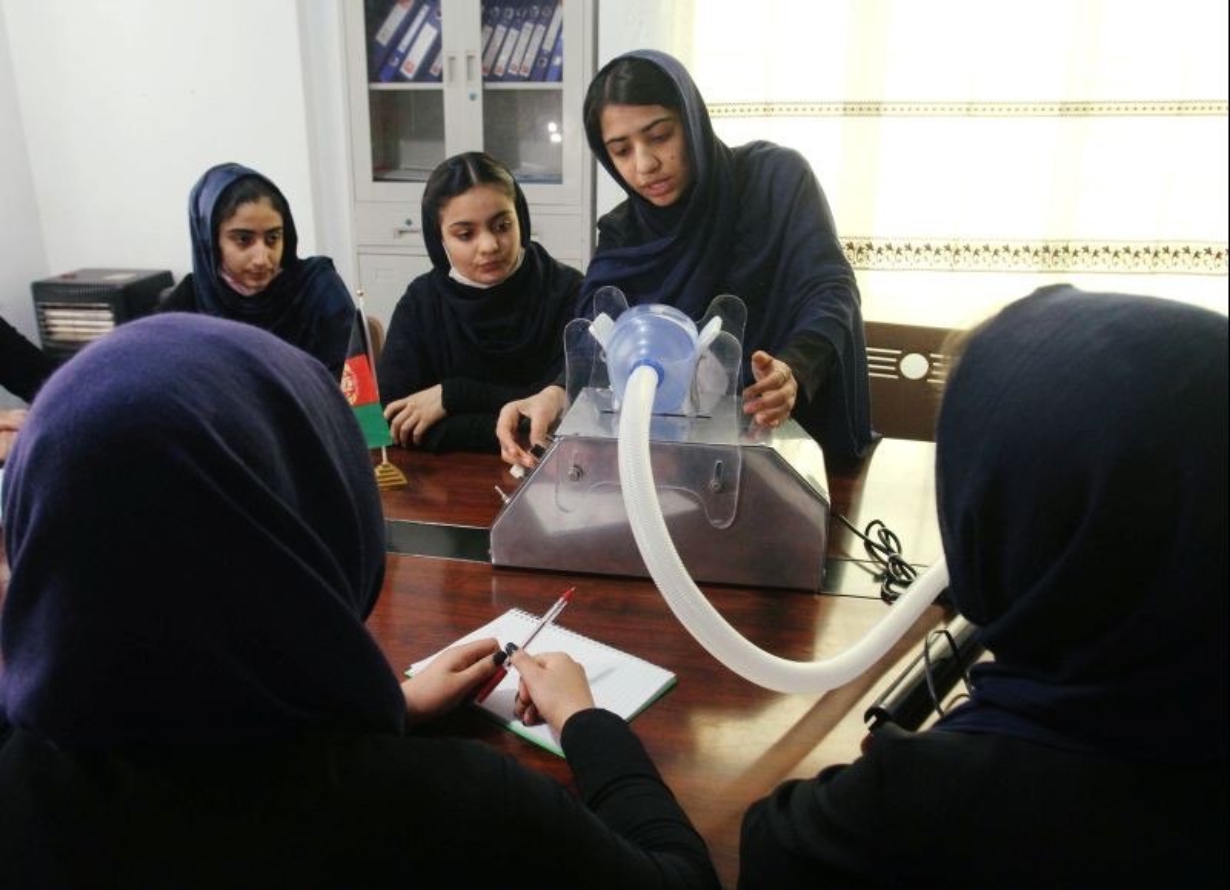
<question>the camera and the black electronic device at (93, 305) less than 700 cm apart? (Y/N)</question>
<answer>Y</answer>
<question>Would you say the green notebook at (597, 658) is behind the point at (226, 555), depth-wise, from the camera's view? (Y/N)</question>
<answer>Y</answer>
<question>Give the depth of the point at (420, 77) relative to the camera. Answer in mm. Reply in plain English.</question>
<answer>The depth of the point at (420, 77) is 2827 mm.</answer>
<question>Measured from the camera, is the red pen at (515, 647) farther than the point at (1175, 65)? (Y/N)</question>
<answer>N</answer>
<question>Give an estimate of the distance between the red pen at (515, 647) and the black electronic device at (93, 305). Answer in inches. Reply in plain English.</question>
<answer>As the crow flies, the red pen at (515, 647) to the black electronic device at (93, 305) is 85 in.</answer>
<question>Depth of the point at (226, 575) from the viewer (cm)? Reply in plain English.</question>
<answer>In camera coordinates, the point at (226, 575) has a depth of 80 cm.</answer>
